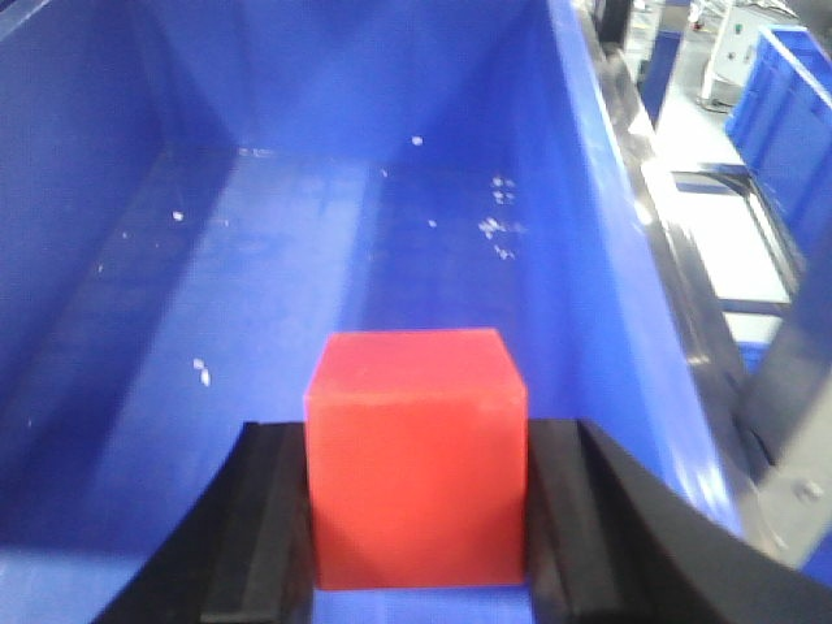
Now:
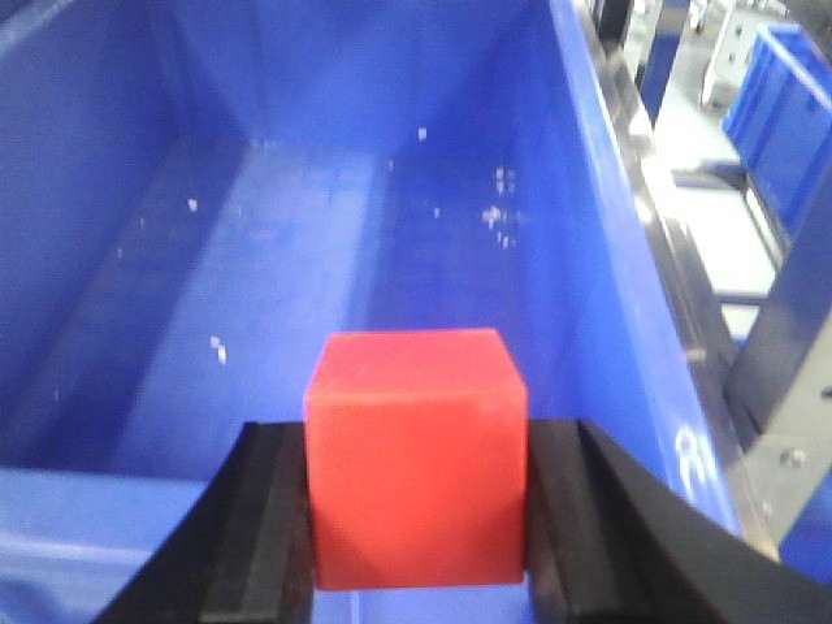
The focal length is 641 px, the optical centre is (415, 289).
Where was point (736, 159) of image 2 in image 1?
[739, 162]
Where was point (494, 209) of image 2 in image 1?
[491, 221]
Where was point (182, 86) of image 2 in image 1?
[168, 92]
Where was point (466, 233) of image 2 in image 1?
[462, 245]
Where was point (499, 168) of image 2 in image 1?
[497, 177]
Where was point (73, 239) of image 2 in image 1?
[50, 257]
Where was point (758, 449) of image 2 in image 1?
[771, 481]
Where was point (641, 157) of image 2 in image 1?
[642, 160]
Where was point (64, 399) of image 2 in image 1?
[38, 427]
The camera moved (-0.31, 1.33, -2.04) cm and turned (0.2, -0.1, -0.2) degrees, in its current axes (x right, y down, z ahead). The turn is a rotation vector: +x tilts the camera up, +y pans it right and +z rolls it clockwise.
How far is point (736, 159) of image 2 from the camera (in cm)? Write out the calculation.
In image 1: (739, 162)
Lens distortion: small
Without the rotation = (739, 162) rotated by (-0.2, 0.1, 0.2) degrees = (741, 165)
Shift in y = 165 - 159 = 6 px, too small to triangulate
Depth ≈ 97.2 cm
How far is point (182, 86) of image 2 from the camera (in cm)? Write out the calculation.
In image 1: (168, 92)
Lens distortion: small
Without the rotation = (168, 92) rotated by (-0.2, 0.1, 0.2) degrees = (170, 94)
Shift in x = 170 - 182 = -12 px
Pixels from centre = 170 - 415 = -245 px
Depth = (focal length × move right - pixels from centre × move ahead) / shift = (641 × (-0.31) - (-245) × (-2.04)) / (-12) = (-198.71 - 499.8) / (-12) = -698.51 / (-12) = 58.2 cm
